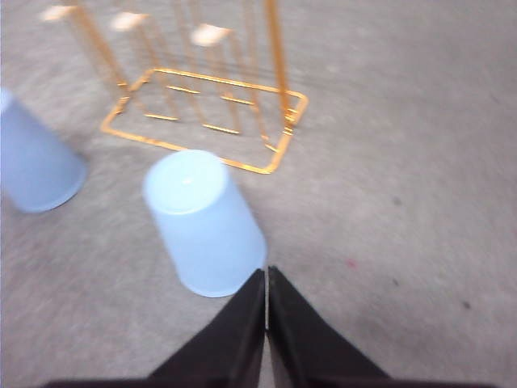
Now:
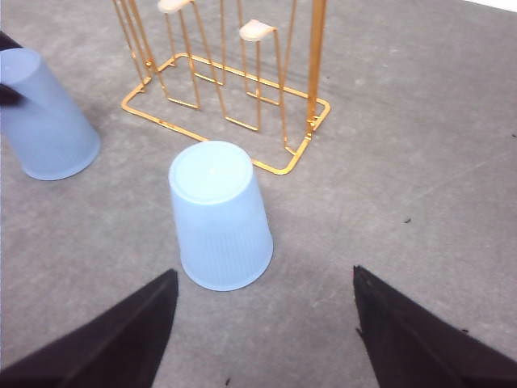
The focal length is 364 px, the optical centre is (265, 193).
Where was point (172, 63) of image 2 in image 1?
[145, 79]
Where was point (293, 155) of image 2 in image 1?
[276, 152]
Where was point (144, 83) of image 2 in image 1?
[120, 104]
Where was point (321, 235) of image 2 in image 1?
[311, 227]
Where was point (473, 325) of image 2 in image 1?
[474, 298]
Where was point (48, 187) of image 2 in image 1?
[40, 220]
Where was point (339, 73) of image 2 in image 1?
[312, 63]
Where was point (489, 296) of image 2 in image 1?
[485, 263]
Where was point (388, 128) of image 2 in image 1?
[367, 111]
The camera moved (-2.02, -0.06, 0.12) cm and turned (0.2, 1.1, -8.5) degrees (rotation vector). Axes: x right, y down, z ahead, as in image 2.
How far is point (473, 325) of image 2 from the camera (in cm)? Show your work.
In image 1: (474, 298)
Lens distortion: small
Corrected for the turn = (474, 298) rotated by (-0.2, -1.1, 8.5) degrees = (447, 327)
Disparity in x = 447 − 473 = -26 px
Pixels from centre = 447 − 265 = 182 px
Depth = (focal length × move right − pixels from centre × move ahead) ÷ disparity = (364 × (-2.02) − 182 × 0.12) ÷ (-26) = (-735.28 − 21.84) ÷ (-26) = -757.12 ÷ (-26) = 29.1 cm
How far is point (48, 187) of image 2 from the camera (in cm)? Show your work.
In image 1: (40, 220)
Lens distortion: small
Corrected for the turn = (40, 220) rotated by (-0.2, -1.1, 8.5) degrees = (29, 187)
Disparity in x = 29 − 48 = -19 px
Pixels from centre = 29 − 265 = -236 px
Depth = (focal length × move right − pixels from centre × move ahead) ÷ disparity = (364 × (-2.02) − (-236) × 0.12) ÷ (-19) = (-735.28 − (-28.32)) ÷ (-19) = -706.96 ÷ (-19) = 37.2 cm
